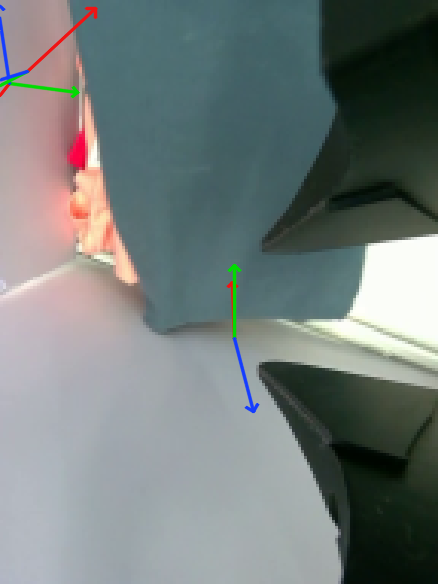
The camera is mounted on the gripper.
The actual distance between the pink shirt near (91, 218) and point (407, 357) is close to 35.6 cm.
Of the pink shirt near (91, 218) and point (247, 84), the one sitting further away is the pink shirt near (91, 218).
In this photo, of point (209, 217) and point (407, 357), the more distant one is point (407, 357).
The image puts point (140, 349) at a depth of 31.6 cm.
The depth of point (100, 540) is 16.8 cm.
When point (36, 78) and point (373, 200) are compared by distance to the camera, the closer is point (373, 200).
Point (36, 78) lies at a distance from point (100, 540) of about 29.4 cm.
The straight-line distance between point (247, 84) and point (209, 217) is 9.6 cm.
